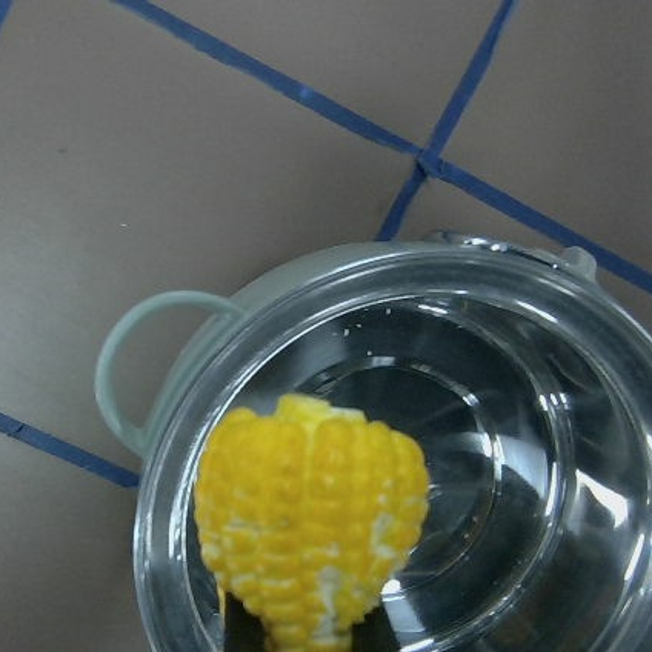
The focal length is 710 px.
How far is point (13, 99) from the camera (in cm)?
37.7
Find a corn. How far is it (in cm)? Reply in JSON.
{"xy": [309, 491], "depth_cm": 14.1}
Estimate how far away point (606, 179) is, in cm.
39.9
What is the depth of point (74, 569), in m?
0.412
